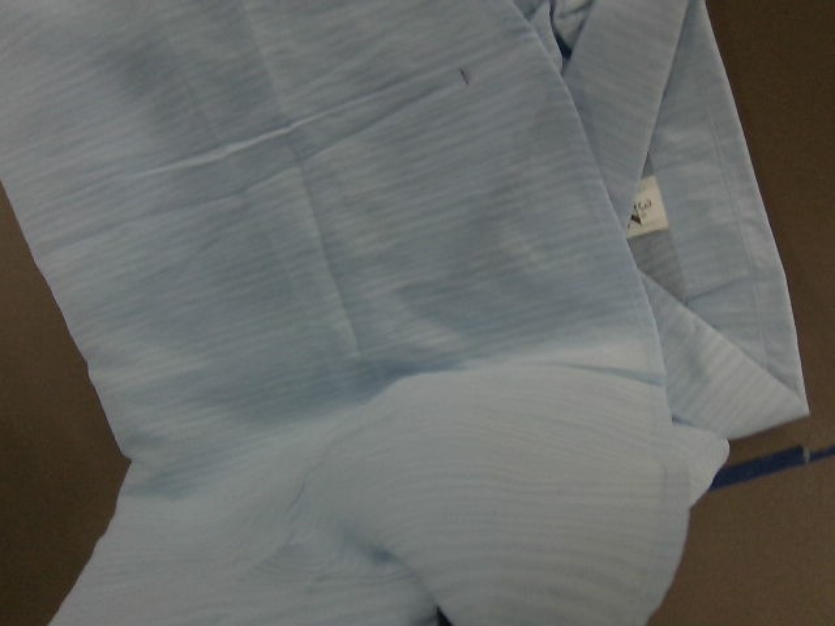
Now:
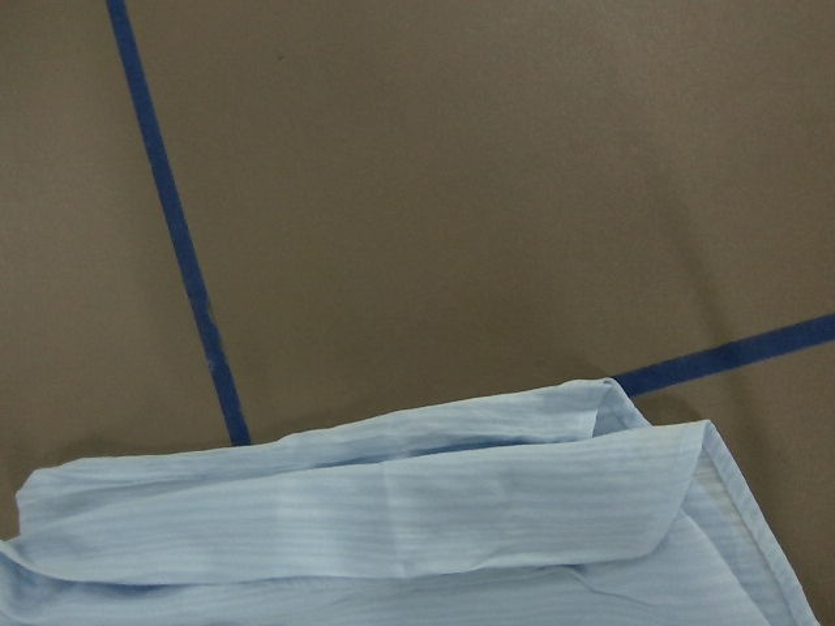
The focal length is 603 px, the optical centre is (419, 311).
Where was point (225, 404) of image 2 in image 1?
out of view
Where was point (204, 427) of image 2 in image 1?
out of view
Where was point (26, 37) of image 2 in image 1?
out of view
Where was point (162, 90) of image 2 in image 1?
out of view
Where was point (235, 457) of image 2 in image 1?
out of view
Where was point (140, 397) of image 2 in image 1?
out of view
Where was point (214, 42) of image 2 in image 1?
out of view
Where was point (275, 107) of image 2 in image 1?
out of view
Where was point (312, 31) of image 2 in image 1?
out of view
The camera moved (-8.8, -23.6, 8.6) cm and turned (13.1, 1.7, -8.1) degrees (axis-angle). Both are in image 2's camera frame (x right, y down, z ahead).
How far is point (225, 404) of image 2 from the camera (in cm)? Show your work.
Same point in image 1: out of view, so can't triangulate
Depth by eye ≈ 27.6 cm
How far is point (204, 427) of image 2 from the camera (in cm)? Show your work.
Same point in image 1: out of view, so can't triangulate
Depth by eye ≈ 27.8 cm
